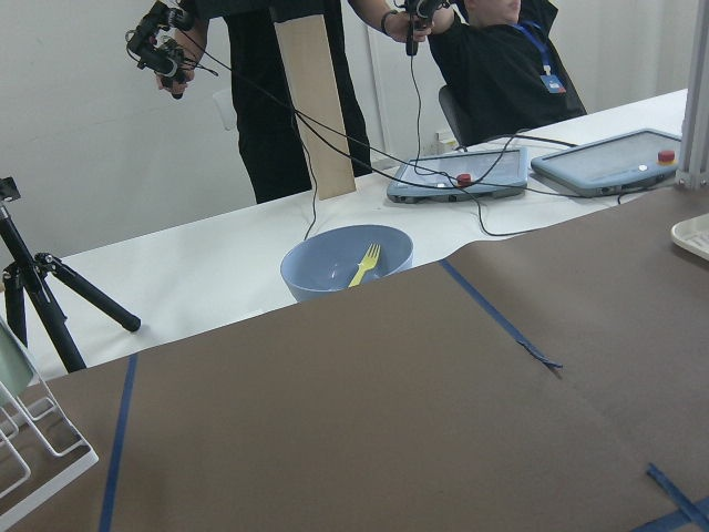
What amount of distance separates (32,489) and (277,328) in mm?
275

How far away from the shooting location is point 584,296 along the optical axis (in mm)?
549

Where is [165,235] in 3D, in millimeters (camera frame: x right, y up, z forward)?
(-441, 78, 1200)

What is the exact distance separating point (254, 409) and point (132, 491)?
121mm

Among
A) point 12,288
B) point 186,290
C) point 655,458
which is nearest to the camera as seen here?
point 655,458

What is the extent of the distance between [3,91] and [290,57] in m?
1.578

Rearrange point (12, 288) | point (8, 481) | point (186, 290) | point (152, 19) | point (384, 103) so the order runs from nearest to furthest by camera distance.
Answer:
point (8, 481) < point (12, 288) < point (186, 290) < point (152, 19) < point (384, 103)

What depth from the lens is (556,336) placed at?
1.651 feet

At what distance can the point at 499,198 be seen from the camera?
103.8 cm

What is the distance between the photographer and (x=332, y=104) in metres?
1.134

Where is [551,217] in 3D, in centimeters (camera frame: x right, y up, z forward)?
(35.4, 9.3, 93.1)

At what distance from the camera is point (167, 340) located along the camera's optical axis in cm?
81.5

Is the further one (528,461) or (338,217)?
(338,217)

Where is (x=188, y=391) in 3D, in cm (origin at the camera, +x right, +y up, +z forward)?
(-17.1, -12.6, 53.1)

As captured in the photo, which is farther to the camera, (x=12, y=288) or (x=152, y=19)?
(x=152, y=19)

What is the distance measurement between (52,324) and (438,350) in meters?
0.520

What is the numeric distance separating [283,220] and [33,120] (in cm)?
155.3

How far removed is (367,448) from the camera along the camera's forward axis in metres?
0.425

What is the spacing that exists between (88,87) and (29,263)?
1.702 meters

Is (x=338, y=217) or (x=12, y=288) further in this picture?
(x=338, y=217)

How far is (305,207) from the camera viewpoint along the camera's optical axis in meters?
1.194

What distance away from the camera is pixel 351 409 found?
0.467 metres

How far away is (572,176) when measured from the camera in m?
0.997
